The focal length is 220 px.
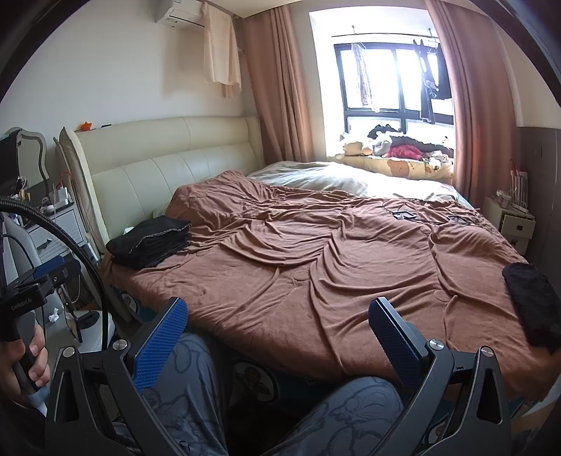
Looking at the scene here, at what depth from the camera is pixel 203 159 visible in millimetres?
1421

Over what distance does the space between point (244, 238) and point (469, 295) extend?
2.186 ft

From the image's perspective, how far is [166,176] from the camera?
1.14 m

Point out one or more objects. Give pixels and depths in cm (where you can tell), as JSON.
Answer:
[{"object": "dark pants", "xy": [533, 302]}, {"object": "brown bedspread", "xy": [316, 274], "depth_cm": 52.1}]

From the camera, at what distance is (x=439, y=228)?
61.4 cm

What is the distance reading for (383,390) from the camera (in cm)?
23.6

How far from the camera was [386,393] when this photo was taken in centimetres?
23.1

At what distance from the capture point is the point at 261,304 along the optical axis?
45.2cm

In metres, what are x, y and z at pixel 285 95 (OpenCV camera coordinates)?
(0.048, -1.119, 1.482)

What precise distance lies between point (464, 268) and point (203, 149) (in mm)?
1573

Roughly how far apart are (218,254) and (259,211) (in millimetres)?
343

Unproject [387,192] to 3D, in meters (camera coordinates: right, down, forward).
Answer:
(0.559, -0.252, 1.062)

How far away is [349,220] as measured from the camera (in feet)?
2.44

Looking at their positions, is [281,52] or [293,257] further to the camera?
[281,52]

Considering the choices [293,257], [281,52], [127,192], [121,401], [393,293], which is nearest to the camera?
[121,401]

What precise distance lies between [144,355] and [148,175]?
121.3 cm

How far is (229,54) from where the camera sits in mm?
1194

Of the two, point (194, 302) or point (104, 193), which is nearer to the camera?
point (194, 302)
